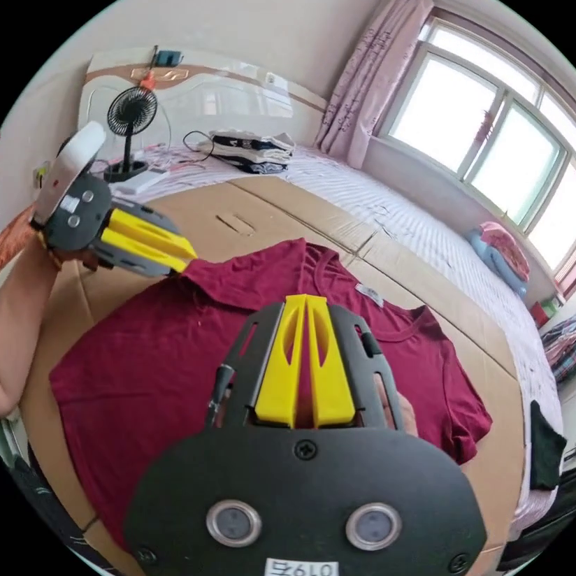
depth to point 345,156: 245 cm
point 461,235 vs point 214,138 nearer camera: Point 214,138
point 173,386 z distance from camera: 26 cm
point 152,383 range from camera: 26 cm
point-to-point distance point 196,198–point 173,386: 70 cm
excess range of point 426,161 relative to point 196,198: 127 cm
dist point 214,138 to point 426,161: 264 cm
